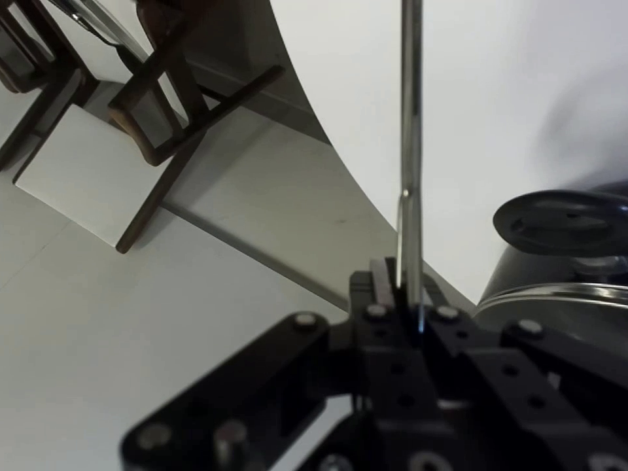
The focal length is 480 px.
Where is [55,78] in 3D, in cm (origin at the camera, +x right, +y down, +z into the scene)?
(-80.3, -48.7, 146.2)

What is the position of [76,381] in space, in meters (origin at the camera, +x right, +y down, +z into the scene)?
(-0.600, 0.369, 1.191)

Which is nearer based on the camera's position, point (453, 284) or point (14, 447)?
point (453, 284)

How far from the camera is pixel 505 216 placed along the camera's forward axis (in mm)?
262

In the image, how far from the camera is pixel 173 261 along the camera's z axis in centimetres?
136.5

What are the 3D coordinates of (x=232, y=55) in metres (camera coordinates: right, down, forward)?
(-0.294, -0.647, 1.718)

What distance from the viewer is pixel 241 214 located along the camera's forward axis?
1.445m

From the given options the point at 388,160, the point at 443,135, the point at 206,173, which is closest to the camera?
the point at 443,135

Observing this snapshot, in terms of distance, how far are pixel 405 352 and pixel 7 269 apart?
1.552 meters

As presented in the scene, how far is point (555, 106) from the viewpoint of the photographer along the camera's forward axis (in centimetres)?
32.0

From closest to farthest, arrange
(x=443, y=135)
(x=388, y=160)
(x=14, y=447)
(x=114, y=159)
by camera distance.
(x=443, y=135) < (x=388, y=160) < (x=14, y=447) < (x=114, y=159)

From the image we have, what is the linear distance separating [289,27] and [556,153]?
0.227 meters

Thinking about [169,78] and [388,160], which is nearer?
[388,160]

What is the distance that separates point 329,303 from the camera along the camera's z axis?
4.220 ft

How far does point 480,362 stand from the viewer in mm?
104

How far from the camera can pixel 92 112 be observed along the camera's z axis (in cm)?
148.6

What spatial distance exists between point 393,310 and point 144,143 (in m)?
1.095

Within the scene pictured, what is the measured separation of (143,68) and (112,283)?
0.622 metres

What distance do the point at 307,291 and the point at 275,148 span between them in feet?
1.754

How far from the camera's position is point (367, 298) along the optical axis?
0.480 ft

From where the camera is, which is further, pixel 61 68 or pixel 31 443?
pixel 61 68

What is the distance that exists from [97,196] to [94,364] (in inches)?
19.32

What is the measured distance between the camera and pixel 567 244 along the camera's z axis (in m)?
0.254
